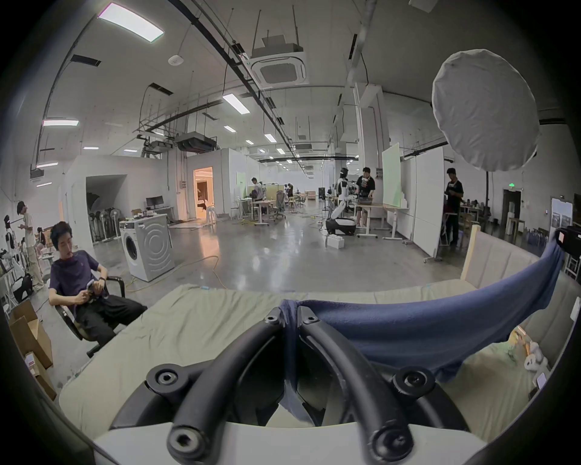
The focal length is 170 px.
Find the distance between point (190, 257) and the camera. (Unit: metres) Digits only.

2.750

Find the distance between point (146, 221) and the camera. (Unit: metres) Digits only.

1.725

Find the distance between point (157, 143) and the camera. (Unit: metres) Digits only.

4.721

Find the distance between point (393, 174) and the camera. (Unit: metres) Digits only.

3.407

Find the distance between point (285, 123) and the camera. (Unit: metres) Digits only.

6.692

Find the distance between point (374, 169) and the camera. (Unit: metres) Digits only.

4.957

